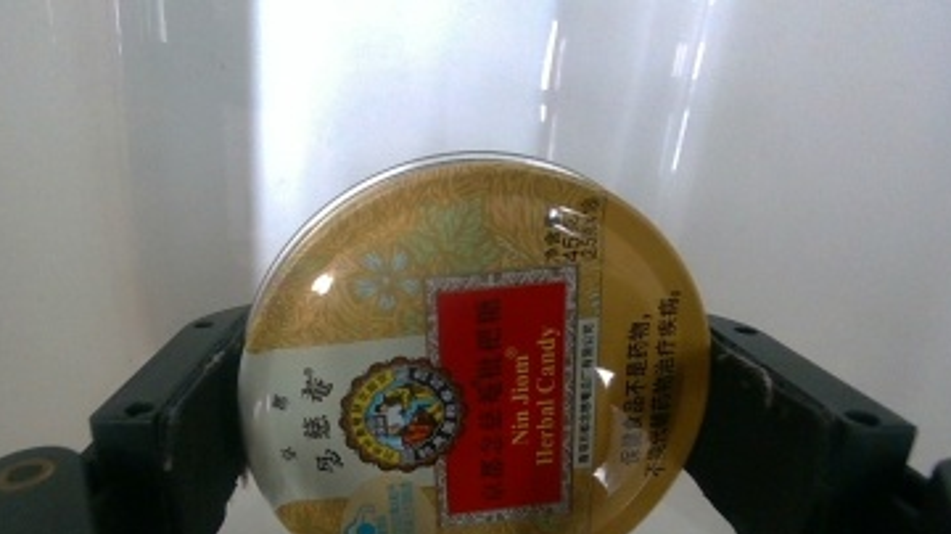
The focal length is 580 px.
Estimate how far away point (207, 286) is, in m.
0.165
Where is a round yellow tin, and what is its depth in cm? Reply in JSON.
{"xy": [474, 368], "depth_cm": 7.9}
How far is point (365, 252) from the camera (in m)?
0.074
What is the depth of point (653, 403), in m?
0.084
